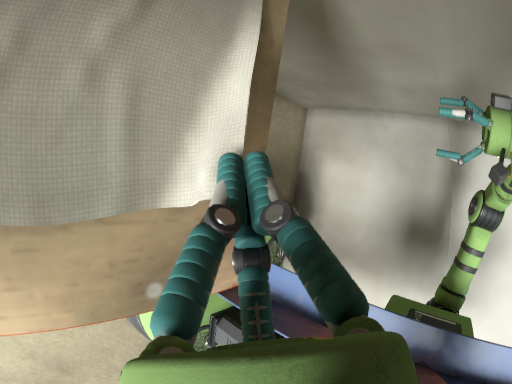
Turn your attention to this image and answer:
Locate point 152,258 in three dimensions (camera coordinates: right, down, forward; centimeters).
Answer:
(-7.3, 4.7, 16.0)

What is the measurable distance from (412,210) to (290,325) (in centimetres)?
92.5

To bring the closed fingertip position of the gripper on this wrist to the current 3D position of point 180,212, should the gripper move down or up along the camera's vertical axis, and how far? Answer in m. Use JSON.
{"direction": "down", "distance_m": 0.022}

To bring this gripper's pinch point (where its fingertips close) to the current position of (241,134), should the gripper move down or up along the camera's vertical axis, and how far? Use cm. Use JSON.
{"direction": "up", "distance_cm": 2.8}

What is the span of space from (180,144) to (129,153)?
37 mm

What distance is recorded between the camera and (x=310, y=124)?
3.955 ft

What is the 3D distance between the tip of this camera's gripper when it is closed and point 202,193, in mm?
28

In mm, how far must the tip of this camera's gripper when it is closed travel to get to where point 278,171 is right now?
1009

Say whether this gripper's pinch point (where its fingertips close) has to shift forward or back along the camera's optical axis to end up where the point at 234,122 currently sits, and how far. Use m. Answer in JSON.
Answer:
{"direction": "forward", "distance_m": 0.025}

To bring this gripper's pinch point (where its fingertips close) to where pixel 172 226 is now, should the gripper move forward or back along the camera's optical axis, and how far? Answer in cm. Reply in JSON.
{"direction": "forward", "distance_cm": 3.9}

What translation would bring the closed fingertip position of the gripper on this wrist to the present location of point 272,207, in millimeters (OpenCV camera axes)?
(12, 13, -37)

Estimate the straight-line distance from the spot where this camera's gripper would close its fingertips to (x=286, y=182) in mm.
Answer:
1076

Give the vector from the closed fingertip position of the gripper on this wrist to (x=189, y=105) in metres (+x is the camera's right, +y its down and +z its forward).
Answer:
(-0.039, -0.052, 0.029)

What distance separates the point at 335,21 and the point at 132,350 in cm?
114.8

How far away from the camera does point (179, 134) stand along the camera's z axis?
0.158m

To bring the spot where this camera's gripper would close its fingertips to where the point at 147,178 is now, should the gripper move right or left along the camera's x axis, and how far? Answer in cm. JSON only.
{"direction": "left", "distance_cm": 6.3}

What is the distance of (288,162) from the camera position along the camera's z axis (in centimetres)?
117.4

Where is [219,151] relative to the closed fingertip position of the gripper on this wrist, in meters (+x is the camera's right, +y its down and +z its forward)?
(-0.016, -0.017, 0.017)

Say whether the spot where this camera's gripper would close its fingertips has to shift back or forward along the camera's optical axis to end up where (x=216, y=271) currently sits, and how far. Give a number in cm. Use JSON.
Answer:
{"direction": "back", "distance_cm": 5.3}

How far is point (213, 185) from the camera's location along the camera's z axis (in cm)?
13.7
